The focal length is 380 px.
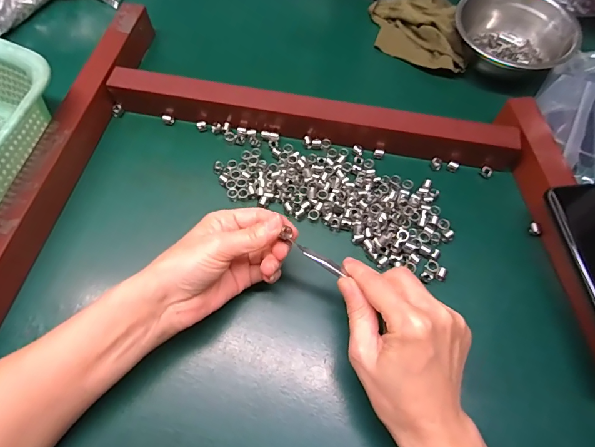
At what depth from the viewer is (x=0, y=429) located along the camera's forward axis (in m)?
0.233

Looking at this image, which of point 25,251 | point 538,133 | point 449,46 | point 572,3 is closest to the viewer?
point 25,251

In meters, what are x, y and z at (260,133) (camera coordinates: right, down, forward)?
(-0.037, -0.093, 0.394)

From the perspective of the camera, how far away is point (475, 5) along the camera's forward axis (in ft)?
1.419

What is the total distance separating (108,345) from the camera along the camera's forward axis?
257 millimetres

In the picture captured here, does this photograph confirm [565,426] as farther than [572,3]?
No

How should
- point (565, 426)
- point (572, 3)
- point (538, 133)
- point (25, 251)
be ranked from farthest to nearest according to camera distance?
point (572, 3)
point (538, 133)
point (25, 251)
point (565, 426)

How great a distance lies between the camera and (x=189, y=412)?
28.6 centimetres

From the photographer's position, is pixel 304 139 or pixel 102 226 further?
pixel 304 139

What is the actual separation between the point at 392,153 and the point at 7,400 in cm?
36.2

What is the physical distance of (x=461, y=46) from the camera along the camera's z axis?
1.427 ft

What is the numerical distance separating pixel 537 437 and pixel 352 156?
0.274 meters

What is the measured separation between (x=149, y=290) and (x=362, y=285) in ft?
0.462

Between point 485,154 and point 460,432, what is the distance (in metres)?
0.263

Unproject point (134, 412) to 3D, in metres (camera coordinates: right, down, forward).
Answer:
(-0.121, 0.141, 0.286)

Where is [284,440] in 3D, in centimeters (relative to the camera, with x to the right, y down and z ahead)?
(-1.0, 15.7, 27.9)

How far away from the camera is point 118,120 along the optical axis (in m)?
0.412

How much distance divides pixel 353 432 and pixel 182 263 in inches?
6.91

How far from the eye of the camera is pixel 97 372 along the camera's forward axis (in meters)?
0.257

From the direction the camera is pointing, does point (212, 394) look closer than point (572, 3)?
Yes

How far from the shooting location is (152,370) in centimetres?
30.0

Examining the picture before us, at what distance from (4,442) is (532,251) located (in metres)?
0.419

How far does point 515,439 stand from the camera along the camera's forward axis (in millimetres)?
286
